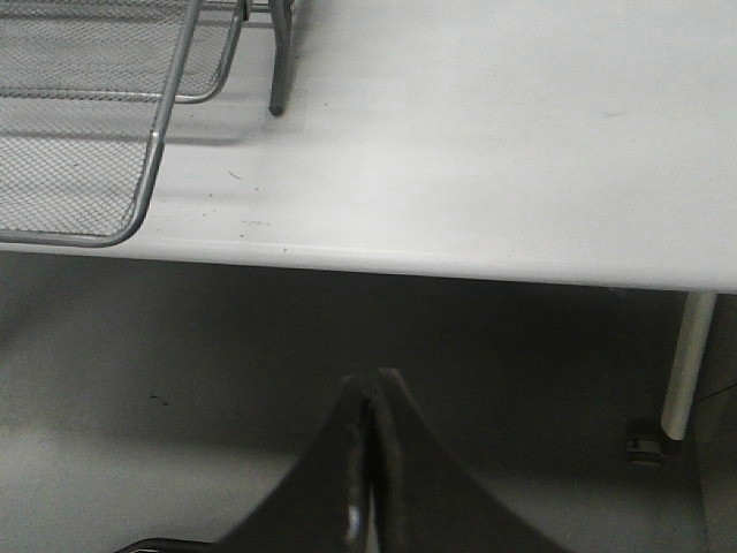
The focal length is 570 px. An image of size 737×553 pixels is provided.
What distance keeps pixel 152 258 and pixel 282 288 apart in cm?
76.5

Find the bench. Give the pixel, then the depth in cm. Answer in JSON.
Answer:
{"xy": [484, 138], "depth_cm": 40.5}

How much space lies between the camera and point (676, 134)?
39.6 centimetres

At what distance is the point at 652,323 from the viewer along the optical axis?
1058 millimetres

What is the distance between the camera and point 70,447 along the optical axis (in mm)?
1066

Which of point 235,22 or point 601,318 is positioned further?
point 601,318

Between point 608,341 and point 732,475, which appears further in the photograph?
point 608,341

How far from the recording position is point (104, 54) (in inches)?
17.84

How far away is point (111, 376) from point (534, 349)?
817mm

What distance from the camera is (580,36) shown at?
0.438 metres

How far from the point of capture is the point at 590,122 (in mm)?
404

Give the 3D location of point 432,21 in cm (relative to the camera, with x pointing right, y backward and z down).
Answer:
(5.4, -45.5, -19.3)

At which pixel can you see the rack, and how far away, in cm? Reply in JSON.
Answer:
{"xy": [105, 128], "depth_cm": 42.9}

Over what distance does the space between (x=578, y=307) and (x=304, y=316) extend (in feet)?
1.738

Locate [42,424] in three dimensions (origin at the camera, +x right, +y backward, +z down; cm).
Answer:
(-61.5, -109.0, 30.7)

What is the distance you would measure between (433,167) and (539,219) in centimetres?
8.0

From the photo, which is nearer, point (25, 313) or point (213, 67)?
point (213, 67)

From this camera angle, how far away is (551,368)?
3.433 feet

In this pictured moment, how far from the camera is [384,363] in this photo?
1.079 meters
